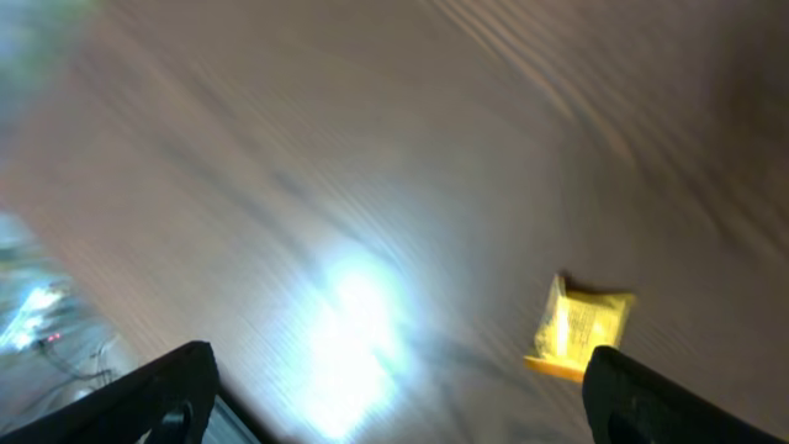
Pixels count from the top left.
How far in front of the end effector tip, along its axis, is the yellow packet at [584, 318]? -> Roughly 15.5cm.
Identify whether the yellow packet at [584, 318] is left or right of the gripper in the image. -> Going by the photo, right.
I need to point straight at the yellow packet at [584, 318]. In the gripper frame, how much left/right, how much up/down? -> It's 13.5cm to the right and 11.5cm down.
